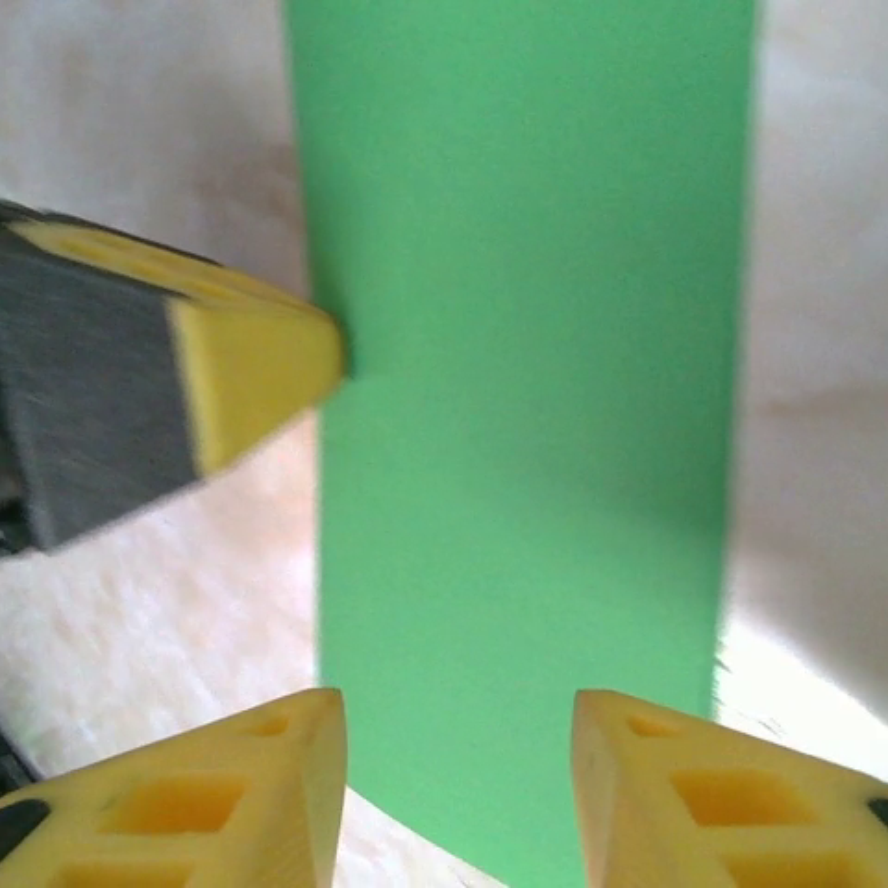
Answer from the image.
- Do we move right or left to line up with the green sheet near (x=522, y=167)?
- Going by the photo, right.
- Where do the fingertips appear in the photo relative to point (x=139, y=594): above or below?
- The fingertips appear below point (x=139, y=594) in the photo.
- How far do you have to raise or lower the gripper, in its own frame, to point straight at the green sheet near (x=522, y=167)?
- It's 6.2 cm up in the gripper's frame.
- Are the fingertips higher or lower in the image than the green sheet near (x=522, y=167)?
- In the image, the fingertips appear lower than the green sheet near (x=522, y=167).
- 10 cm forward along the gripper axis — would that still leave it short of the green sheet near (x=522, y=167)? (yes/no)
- No
